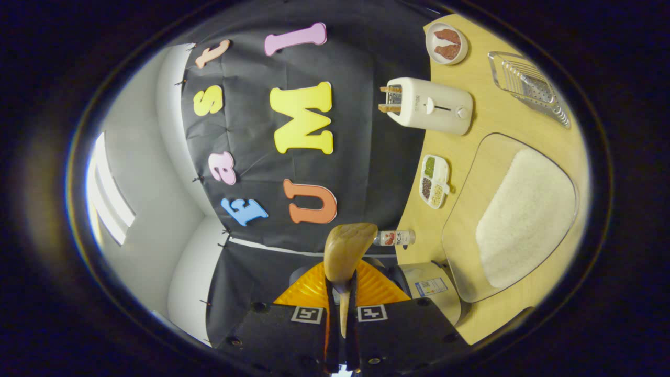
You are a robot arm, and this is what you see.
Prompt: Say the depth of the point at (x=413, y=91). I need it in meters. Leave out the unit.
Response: 0.231

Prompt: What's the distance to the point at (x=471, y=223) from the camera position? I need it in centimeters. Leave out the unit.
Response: 26.6

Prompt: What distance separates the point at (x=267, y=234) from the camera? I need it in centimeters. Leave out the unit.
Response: 96.9

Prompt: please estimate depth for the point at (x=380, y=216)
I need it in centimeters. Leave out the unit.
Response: 82.7

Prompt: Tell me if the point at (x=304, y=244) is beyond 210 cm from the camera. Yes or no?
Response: No

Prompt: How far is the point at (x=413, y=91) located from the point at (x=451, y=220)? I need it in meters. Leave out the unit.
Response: 0.346

